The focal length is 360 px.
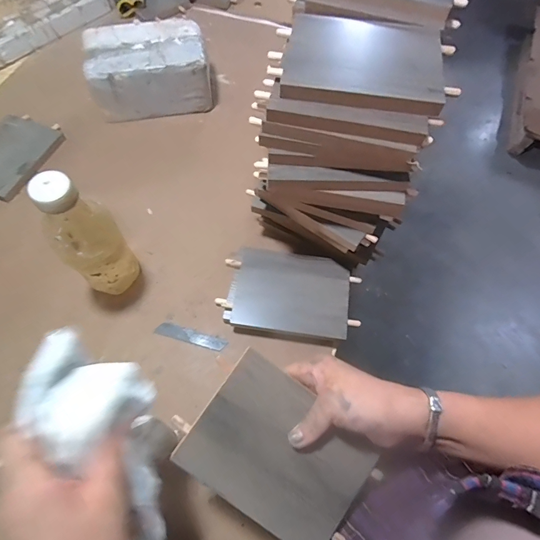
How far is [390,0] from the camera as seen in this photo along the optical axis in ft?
1.26

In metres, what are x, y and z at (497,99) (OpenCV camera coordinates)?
(1.360, -1.024, 2.151)

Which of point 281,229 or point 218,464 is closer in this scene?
point 218,464

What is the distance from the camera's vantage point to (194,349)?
1.598ft

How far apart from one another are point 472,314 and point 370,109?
51.91 inches

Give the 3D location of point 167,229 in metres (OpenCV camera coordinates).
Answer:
(-0.162, -0.064, 0.568)

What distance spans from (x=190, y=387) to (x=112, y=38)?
0.59m

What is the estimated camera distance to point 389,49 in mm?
363

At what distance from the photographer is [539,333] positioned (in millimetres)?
1412

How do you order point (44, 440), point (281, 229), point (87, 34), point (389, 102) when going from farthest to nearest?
point (87, 34)
point (281, 229)
point (389, 102)
point (44, 440)

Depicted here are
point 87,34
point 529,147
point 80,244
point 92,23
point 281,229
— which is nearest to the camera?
point 80,244

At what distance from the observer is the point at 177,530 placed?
389mm

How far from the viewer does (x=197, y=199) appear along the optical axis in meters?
0.59

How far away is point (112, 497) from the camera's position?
24.6 cm

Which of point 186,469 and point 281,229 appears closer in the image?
point 186,469

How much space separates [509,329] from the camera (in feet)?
4.59

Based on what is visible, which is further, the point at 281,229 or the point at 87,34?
the point at 87,34

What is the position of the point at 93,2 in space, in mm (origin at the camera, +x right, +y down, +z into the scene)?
(-383, -581, 779)

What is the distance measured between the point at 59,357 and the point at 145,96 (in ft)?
1.76

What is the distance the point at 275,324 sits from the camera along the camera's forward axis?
1.562 ft

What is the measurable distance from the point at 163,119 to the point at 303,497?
2.124ft

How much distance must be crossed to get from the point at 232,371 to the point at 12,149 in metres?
0.59

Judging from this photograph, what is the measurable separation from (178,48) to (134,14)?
1.035 feet
